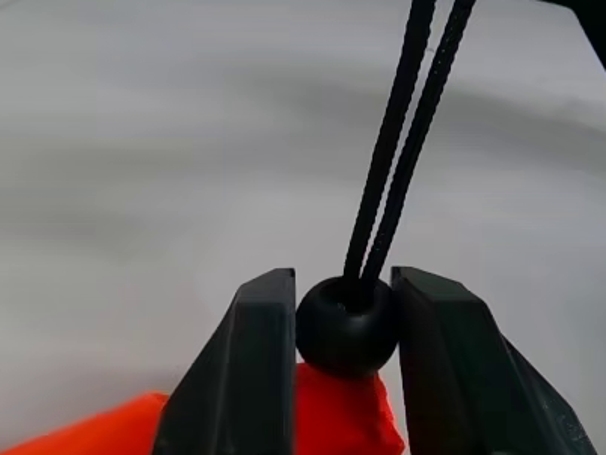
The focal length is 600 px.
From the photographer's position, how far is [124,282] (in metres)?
0.188

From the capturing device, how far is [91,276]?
0.187m

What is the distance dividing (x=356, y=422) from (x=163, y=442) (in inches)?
1.63

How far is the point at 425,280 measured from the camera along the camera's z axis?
0.093 metres

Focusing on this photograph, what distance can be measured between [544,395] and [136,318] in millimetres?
134

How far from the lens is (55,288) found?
7.09 inches

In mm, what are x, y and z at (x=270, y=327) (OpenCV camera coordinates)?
(-4, 13, 75)

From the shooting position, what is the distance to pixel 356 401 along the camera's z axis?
97 millimetres

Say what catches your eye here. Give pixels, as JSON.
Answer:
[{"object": "doubled black cord", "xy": [406, 77]}, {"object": "round black cord stopper", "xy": [347, 326]}]

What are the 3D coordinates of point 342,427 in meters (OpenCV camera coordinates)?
(0.006, 0.033, 0.096)

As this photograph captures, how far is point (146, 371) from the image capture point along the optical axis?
0.531 ft

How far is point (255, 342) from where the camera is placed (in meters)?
0.073

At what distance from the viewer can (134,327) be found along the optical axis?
0.174m
